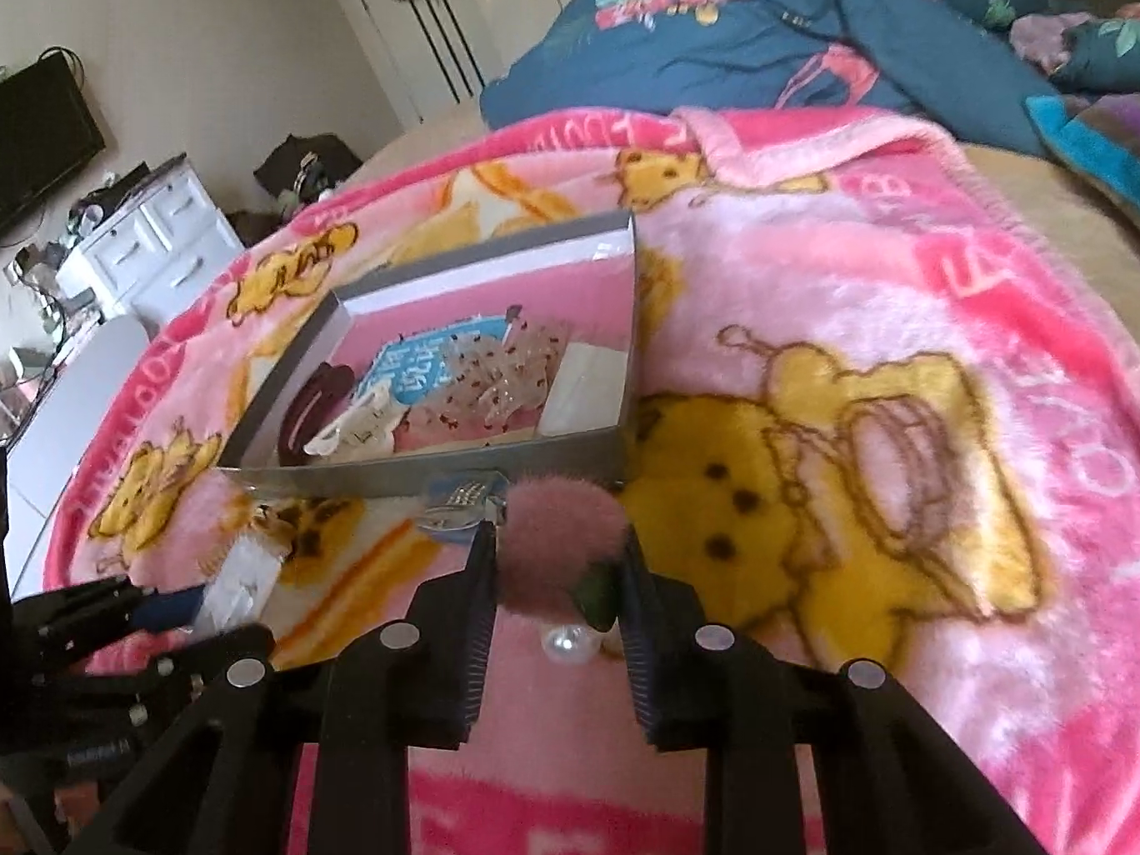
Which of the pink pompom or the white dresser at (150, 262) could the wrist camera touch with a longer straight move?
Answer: the white dresser
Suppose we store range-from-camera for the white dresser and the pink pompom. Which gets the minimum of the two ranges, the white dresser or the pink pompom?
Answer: the pink pompom
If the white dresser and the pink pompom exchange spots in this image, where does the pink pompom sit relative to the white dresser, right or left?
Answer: left
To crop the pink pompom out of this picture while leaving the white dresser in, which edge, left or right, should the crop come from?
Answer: right
